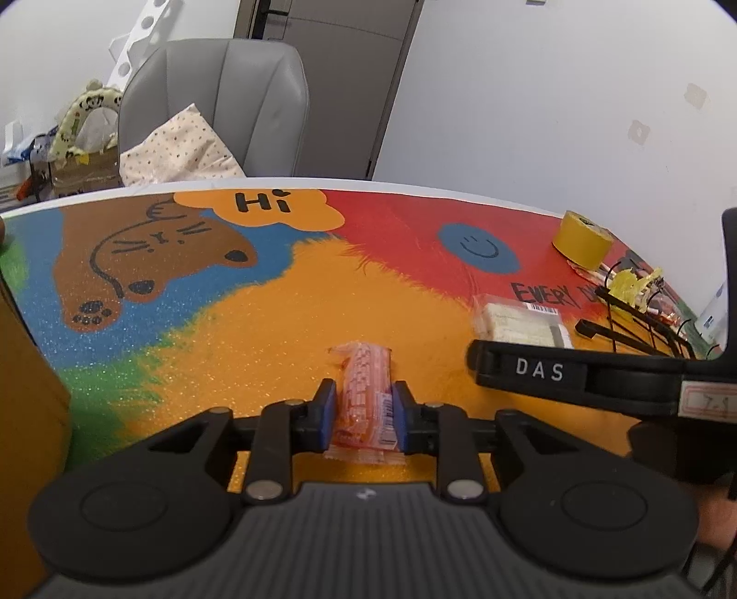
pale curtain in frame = no
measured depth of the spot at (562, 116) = 75.2 cm
